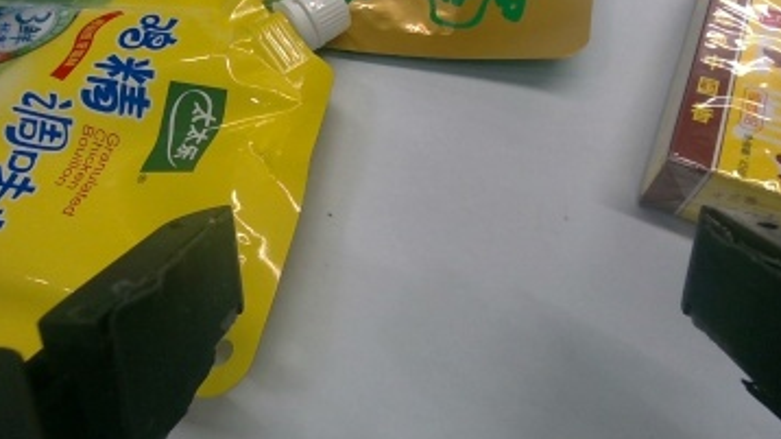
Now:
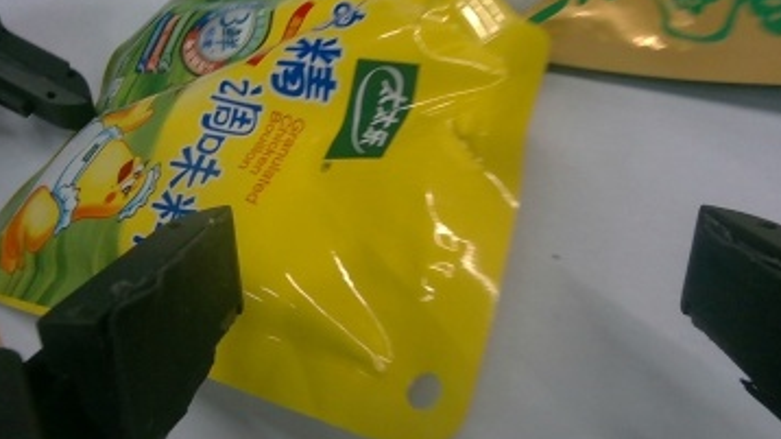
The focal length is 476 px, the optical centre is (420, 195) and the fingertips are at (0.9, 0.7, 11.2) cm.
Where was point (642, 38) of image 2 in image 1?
[413, 25]
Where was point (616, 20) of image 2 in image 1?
[393, 11]
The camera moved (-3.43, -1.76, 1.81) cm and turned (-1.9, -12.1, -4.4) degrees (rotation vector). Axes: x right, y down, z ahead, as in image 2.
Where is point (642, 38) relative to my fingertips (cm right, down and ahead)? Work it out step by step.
In image 1: (413, 25)
Lens distortion: small
With the camera's turn undone = (413, 25) rotated by (1.9, 12.1, 4.4) degrees = (530, 7)
Disparity in x = 530 - 642 = -112 px
Pixels from centre = 530 - 420 = 110 px
Depth = (focal length * move right - pixels from centre * move ahead) / disparity = (476 * (-3.43) - 110 * 1.81) / (-112) = (-1632.68 - 199.1) / (-112) = -1831.78 / (-112) = 16.4 cm
Right of the camera = (x - centre x) * depth / focal length = (642 - 420) * 16.4 / 476 = 7.6 cm
Down from the camera = (y - centre y) * depth / focal length = (38 - 195) * 16.4 / 476 = -5.4 cm
Offset = (right, down, depth) - fingertips = (7.6, -5.4, 16.4) - (0.9, 0.7, 11.2) = (6.7, -6.1, 5.2) cm
Is that point where the fingertips would close? no
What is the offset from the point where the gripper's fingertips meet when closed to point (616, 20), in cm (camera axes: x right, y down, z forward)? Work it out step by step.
In image 1: (393, 11)
Lens distortion: small
With the camera's turn undone = (393, 11) rotated by (1.9, 12.1, 4.4) degrees = (510, -8)
Disparity in x = 510 - 616 = -106 px
Pixels from centre = 510 - 420 = 90 px
Depth = (focal length * move right - pixels from centre * move ahead) / disparity = (476 * (-3.43) - 90 * 1.81) / (-106) = (-1632.68 - 162.9) / (-106) = -1795.58 / (-106) = 16.9 cm
Right of the camera = (x - centre x) * depth / focal length = (616 - 420) * 16.9 / 476 = 7.0 cm
Down from the camera = (y - centre y) * depth / focal length = (20 - 195) * 16.9 / 476 = -6.2 cm
Offset = (right, down, depth) - fingertips = (7.0, -6.2, 16.9) - (0.9, 0.7, 11.2) = (6.1, -6.9, 5.7) cm
Is that point where the fingertips would close? no
